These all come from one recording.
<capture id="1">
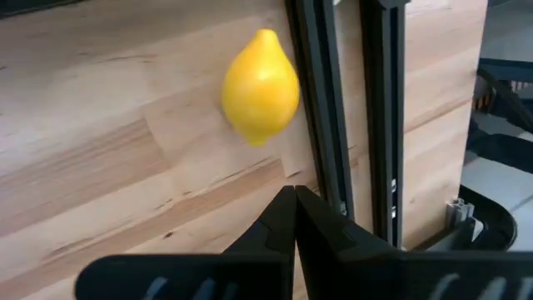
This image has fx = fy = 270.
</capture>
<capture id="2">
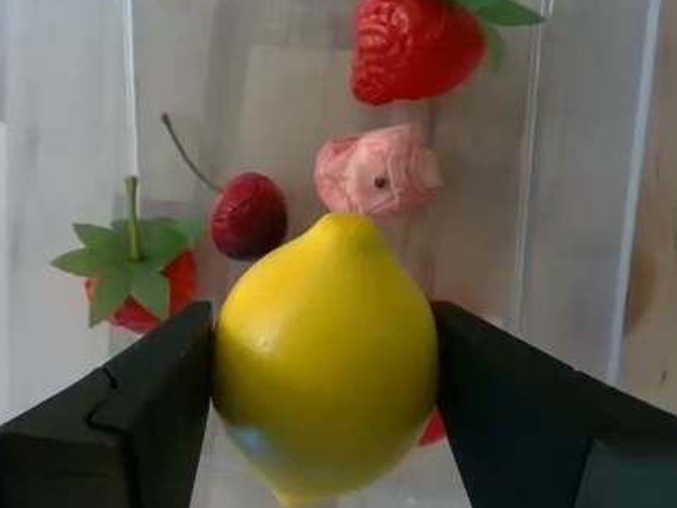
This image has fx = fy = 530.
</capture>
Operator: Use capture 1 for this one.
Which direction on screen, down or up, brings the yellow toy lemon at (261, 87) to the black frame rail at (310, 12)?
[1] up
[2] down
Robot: [1] up
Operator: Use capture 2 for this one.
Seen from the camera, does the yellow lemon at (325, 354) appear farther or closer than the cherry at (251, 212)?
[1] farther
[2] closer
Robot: [2] closer
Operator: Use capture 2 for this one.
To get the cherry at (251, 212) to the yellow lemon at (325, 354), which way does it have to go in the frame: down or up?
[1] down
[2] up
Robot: [1] down
